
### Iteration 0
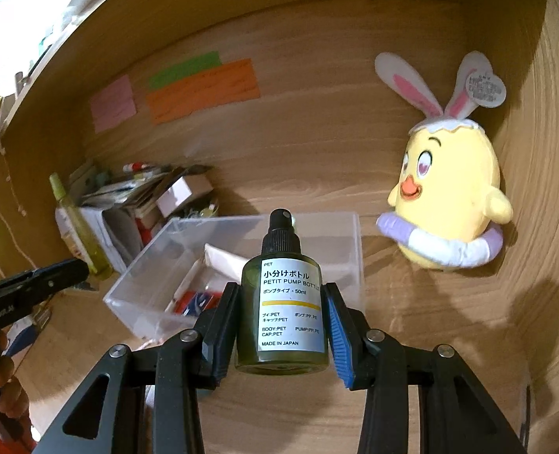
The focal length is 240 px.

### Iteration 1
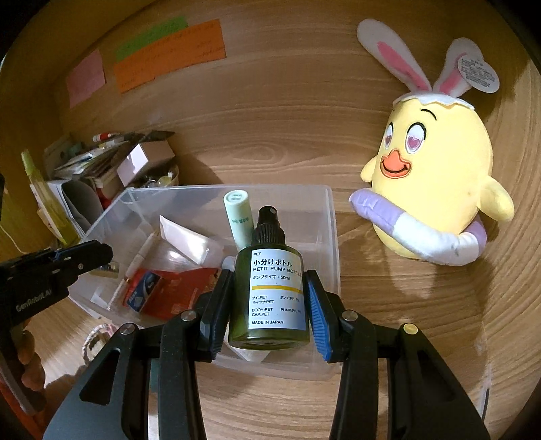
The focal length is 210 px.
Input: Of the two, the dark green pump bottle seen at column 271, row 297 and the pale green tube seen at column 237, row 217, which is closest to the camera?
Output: dark green pump bottle
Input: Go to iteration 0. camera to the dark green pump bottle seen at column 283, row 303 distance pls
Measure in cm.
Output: 8.9
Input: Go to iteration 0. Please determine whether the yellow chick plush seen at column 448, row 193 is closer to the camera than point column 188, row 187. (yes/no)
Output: yes
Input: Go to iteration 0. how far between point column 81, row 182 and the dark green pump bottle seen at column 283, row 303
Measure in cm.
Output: 53.0
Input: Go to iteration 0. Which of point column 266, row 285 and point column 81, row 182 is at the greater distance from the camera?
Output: point column 81, row 182
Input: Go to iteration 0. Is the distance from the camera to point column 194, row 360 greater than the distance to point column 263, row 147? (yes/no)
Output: no
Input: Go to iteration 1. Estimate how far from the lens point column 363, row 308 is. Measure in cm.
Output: 16.8
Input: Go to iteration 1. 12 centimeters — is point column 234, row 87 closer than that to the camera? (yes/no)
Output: no
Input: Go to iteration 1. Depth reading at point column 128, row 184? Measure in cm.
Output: 27.2
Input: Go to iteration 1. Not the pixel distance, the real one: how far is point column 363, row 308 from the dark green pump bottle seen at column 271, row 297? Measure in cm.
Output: 12.9
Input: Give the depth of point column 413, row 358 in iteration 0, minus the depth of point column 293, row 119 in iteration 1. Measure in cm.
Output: -18.8
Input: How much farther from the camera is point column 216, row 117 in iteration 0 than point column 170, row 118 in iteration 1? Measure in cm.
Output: 7.4
